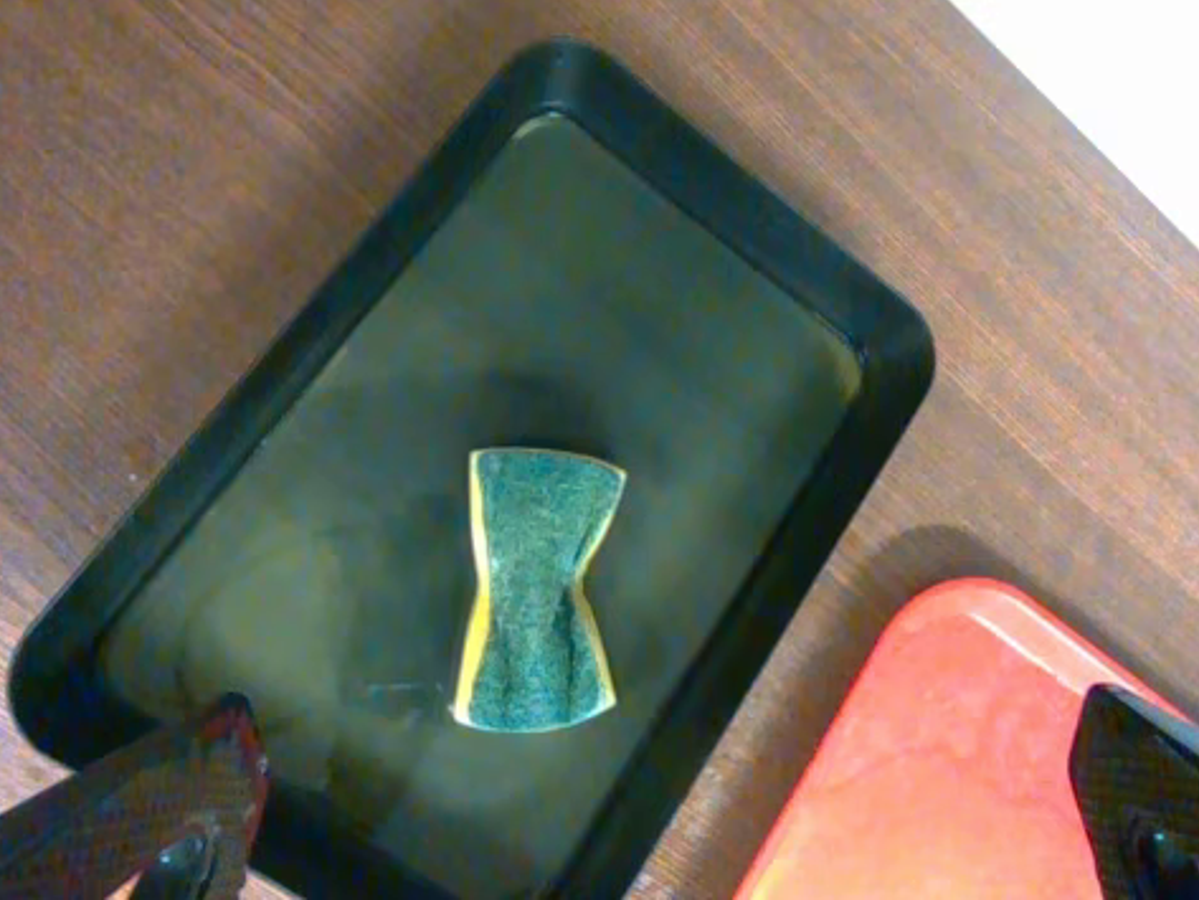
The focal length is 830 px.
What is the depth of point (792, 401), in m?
0.34
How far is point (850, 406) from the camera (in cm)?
34.1
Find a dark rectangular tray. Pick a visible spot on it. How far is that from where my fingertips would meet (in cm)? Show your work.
Where the fingertips would meet: at (665, 737), depth ≈ 9.5 cm
Dark rectangular tray: at (589, 302), depth ≈ 31.6 cm
Forward = object depth − fingertip depth = 31.6 − 9.5 = 22.1 cm
Right of the fingertips ≈ -3.1 cm
Down from the fingertips ≈ -8.9 cm
Straight-line distance = √(forward² + right² + down²) = √(22.1² + (-3.1)² + (-8.9)²) = 24.0 cm
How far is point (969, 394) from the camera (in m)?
0.36
